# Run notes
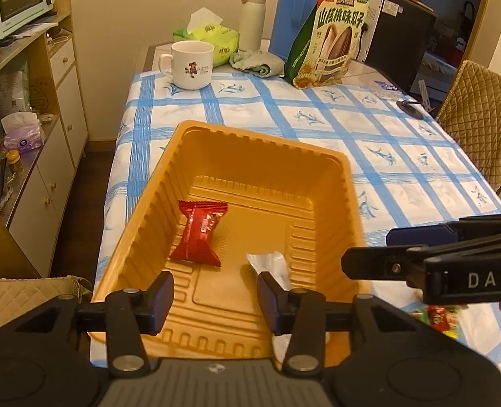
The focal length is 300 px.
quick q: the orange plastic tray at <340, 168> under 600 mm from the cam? Yep.
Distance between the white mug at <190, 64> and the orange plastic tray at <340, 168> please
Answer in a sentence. My estimate is 335 mm.
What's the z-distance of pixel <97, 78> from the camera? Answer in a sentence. I'd say 1168 mm.
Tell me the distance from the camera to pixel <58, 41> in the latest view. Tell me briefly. 861 mm or so.
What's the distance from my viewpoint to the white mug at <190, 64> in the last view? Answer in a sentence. I'd estimate 496 mm.
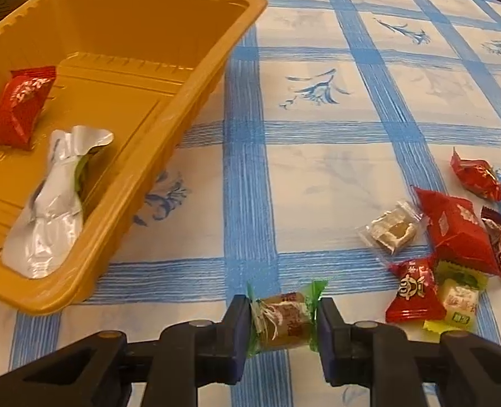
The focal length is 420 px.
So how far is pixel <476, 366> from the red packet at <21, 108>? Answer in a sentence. The distance is about 304 mm.
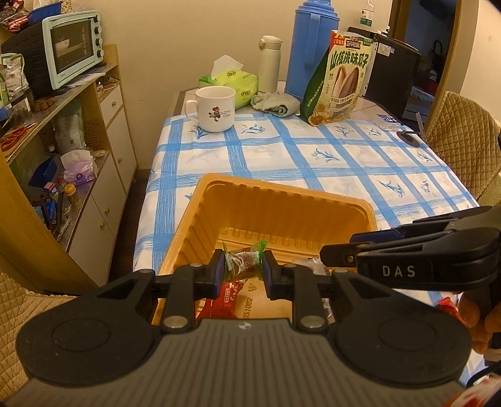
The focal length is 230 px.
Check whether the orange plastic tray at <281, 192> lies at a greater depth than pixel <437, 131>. Nope.
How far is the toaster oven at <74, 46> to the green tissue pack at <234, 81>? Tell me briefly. Best guess: 773 mm.
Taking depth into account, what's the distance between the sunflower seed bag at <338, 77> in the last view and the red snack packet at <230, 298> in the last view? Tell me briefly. Best guess: 514 mm.
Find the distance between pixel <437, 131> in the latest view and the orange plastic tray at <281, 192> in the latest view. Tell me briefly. Around 1039 mm, point to point.
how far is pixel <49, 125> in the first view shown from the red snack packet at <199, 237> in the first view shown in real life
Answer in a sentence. It's about 961 mm.
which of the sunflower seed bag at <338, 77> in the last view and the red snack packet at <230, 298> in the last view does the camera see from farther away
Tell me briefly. Probably the sunflower seed bag.
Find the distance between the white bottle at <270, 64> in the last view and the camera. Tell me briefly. Approximately 623 mm.
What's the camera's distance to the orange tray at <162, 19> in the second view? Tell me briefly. About 314 mm.
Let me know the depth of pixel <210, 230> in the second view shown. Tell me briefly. About 232 mm.
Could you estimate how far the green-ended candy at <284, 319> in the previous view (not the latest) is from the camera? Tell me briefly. Roughly 142 mm.
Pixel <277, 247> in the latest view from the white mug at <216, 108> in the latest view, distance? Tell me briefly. Best guess: 295 mm.
